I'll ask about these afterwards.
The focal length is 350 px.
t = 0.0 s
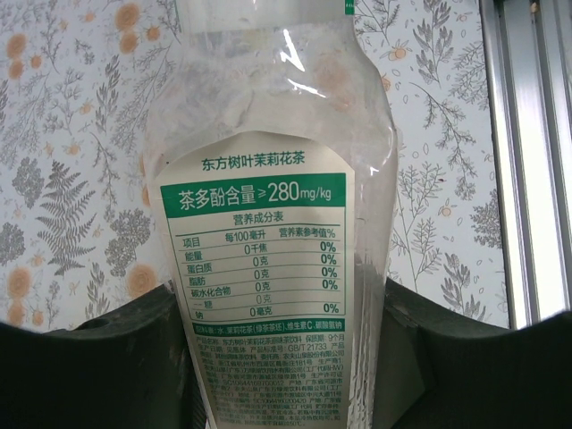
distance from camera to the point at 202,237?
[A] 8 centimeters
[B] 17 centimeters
A
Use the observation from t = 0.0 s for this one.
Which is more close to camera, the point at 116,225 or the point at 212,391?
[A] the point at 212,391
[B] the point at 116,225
A
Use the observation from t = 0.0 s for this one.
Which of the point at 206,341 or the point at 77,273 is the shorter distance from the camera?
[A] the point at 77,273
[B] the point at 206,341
B
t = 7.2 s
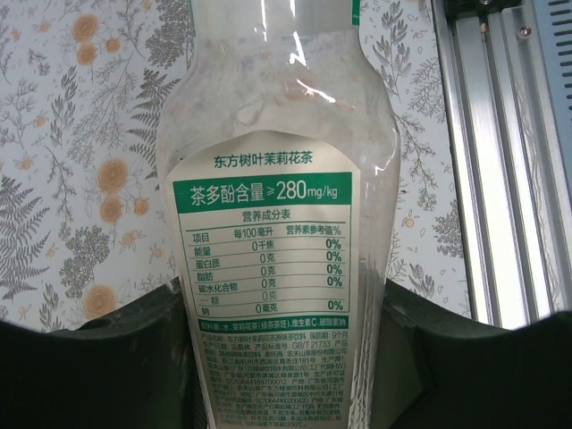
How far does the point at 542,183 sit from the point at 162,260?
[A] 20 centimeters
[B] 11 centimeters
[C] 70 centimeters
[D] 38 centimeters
D
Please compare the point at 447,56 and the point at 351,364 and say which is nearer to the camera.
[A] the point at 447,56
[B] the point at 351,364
B
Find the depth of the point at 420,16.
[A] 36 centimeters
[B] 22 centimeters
A
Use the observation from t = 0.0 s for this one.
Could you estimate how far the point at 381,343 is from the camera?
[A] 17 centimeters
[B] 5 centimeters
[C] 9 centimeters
C
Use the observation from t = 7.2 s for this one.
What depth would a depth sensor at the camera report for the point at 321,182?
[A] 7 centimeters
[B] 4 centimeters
A
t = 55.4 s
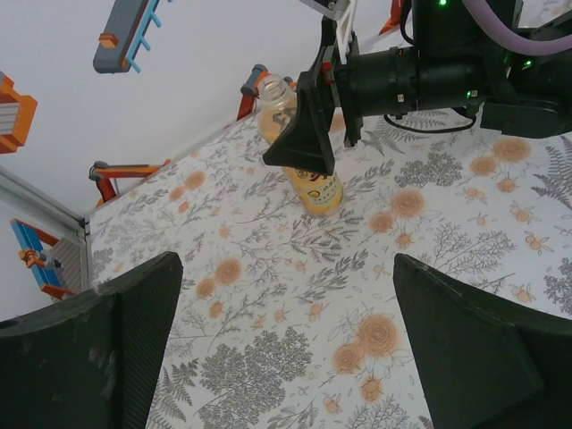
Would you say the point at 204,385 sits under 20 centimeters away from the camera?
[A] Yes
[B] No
B
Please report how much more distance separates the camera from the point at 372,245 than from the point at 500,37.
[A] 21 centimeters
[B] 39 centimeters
A
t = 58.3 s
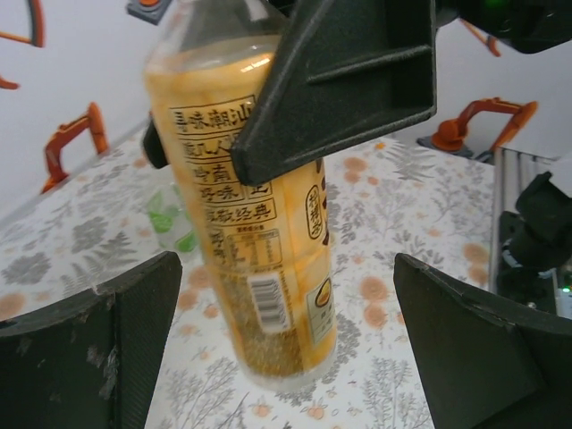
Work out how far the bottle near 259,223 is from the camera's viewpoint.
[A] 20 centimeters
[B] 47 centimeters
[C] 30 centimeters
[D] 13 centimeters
D
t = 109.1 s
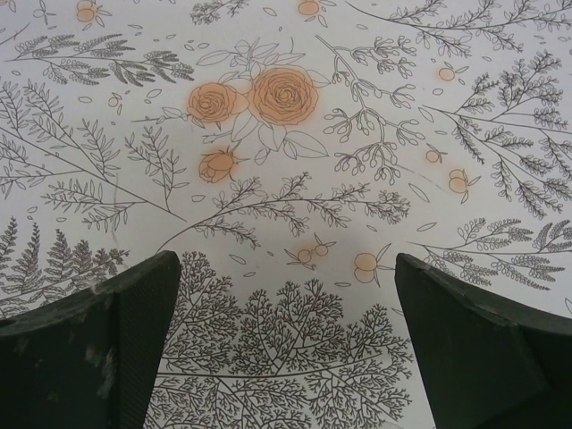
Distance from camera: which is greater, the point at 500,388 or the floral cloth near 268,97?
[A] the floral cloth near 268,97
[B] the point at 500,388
A
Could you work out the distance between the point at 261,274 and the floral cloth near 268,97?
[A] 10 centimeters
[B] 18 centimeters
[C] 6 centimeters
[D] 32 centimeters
A
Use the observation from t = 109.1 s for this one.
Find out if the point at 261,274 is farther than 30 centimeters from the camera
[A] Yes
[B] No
B
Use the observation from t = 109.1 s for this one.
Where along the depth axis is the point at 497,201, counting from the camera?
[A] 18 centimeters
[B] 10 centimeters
A
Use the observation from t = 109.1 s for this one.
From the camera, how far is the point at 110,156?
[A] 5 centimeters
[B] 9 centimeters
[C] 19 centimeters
C
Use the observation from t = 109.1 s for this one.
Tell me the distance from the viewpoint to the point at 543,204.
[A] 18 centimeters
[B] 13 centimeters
A
